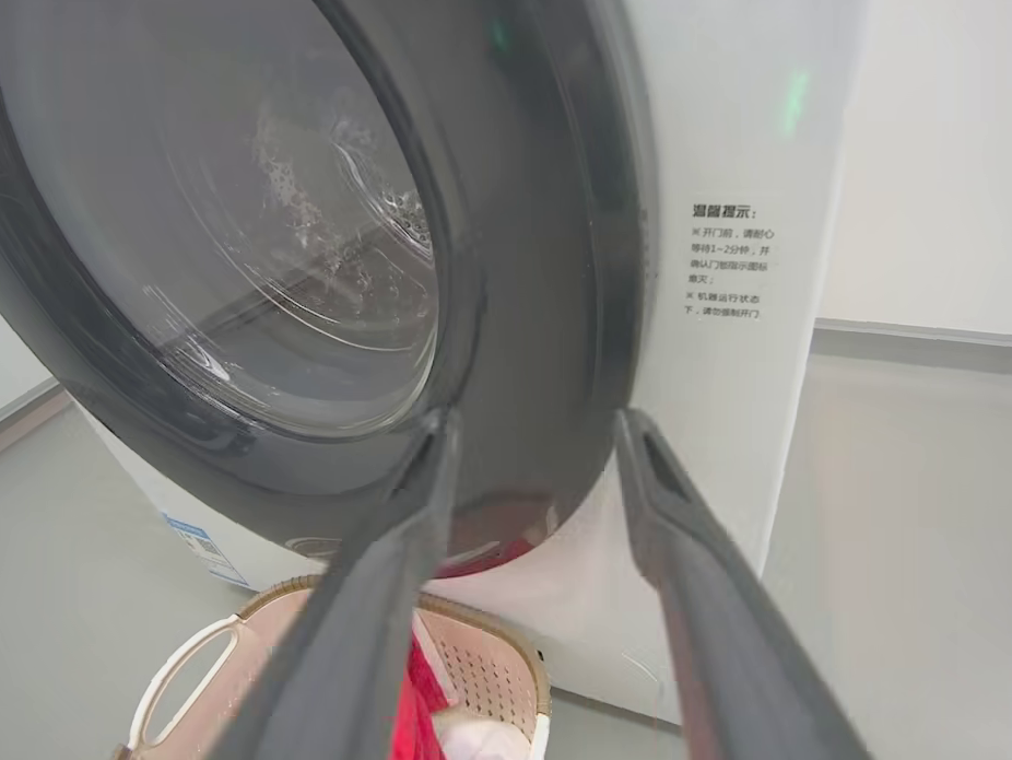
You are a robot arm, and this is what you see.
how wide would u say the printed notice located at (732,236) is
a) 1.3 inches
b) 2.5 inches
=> a
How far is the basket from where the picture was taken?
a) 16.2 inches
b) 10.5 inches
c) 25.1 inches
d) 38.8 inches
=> a
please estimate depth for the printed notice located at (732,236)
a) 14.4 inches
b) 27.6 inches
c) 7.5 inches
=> c
